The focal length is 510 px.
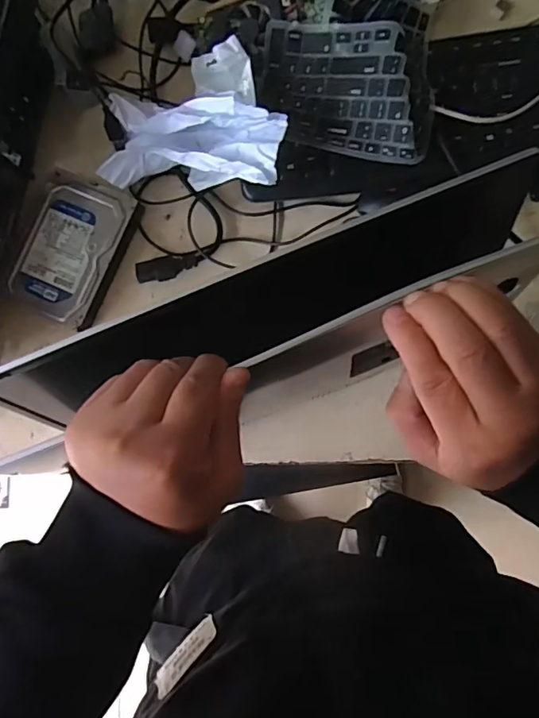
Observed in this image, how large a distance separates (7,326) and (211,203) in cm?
24.1

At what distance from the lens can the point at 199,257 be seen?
0.498 m

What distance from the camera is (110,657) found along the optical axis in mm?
242

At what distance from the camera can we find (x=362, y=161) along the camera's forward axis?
45.8 centimetres

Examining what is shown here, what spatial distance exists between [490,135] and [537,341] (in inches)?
11.46

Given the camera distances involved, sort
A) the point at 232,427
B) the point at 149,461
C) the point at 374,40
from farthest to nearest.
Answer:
the point at 374,40 > the point at 232,427 > the point at 149,461

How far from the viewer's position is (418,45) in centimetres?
47.8

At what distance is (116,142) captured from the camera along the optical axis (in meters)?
0.510

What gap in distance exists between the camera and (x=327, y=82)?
0.465 m

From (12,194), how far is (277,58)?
0.952 ft

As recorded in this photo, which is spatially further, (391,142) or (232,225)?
(232,225)

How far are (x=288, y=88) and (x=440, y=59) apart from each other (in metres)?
0.144

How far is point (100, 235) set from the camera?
49.3 cm

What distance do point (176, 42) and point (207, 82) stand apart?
0.206 ft

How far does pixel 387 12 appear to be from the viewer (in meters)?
0.459

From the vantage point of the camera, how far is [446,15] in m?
0.509

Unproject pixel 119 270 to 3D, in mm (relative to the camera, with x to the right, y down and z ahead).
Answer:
(-152, -90, 515)

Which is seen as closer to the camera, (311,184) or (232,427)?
(232,427)

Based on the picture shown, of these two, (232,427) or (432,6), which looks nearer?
(232,427)

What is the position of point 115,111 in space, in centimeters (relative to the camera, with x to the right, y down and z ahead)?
(-14.7, -23.7, 48.6)

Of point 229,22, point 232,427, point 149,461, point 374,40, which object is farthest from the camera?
point 229,22

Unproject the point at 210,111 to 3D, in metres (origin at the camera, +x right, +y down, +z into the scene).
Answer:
(-0.050, -0.210, 0.430)

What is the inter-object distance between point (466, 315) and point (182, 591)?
0.411m
